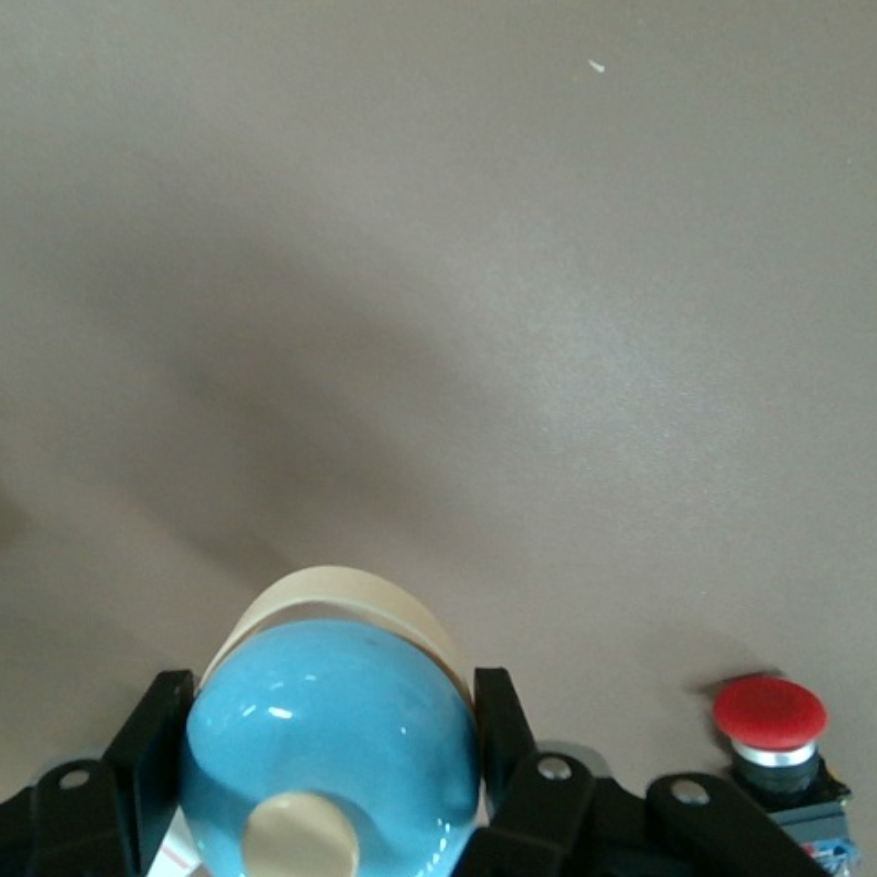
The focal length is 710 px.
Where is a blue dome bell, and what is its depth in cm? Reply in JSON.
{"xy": [333, 729], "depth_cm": 12.2}
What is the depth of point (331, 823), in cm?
11.5
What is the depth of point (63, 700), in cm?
31.1
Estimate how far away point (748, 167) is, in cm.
25.6
